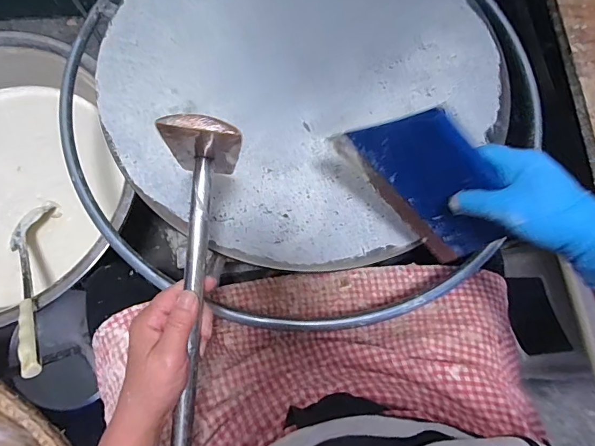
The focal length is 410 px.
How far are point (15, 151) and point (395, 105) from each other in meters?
0.715

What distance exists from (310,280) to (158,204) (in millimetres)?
258

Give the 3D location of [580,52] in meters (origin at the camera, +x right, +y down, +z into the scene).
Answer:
(0.439, -0.269, 0.657)

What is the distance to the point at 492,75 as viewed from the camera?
610 mm

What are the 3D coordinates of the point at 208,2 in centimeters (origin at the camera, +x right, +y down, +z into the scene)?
(-13.6, -33.7, 59.2)

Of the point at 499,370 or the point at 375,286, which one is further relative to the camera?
the point at 375,286

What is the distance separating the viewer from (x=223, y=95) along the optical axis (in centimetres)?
56.2

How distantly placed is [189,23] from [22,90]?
460 millimetres

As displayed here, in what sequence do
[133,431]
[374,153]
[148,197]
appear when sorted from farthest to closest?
[148,197], [374,153], [133,431]

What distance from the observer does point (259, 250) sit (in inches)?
20.08

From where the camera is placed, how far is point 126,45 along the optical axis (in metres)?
0.555

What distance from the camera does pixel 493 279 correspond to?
63.0cm

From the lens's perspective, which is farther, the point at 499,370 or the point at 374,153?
the point at 499,370

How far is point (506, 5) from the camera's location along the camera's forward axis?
951 millimetres

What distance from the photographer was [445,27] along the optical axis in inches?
24.38

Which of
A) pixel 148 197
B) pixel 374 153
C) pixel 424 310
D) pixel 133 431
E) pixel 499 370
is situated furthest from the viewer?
pixel 424 310

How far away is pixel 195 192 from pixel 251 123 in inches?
8.92

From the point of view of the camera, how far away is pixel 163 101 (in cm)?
54.8

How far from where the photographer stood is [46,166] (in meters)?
0.777

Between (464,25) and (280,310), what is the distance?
1.682ft

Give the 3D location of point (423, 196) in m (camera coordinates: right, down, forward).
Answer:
(0.127, -0.029, 0.430)

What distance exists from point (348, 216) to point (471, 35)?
35.0 cm

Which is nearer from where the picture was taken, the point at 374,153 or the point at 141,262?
the point at 374,153
